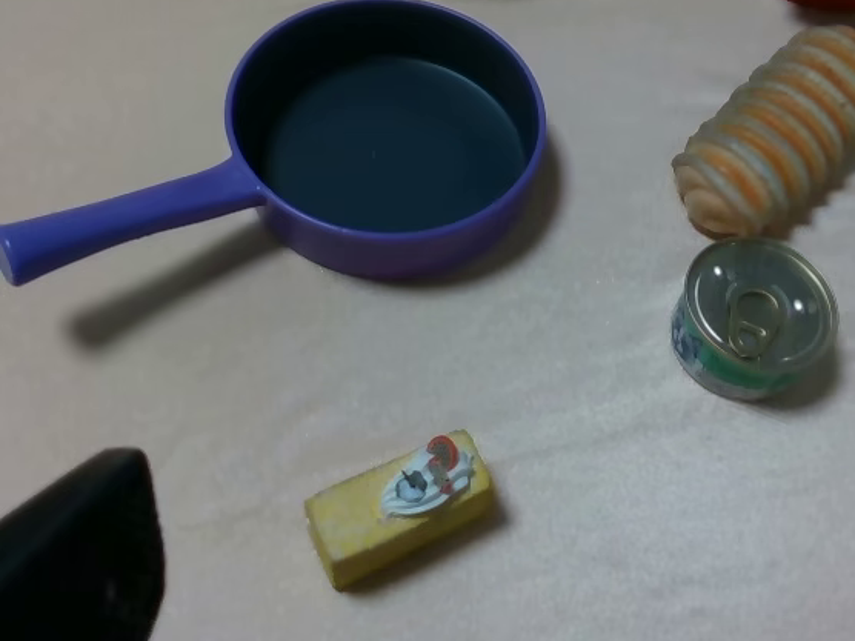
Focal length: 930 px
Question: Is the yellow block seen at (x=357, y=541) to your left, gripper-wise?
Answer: Yep

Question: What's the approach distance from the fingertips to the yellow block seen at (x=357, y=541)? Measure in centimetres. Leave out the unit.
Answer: 15.9

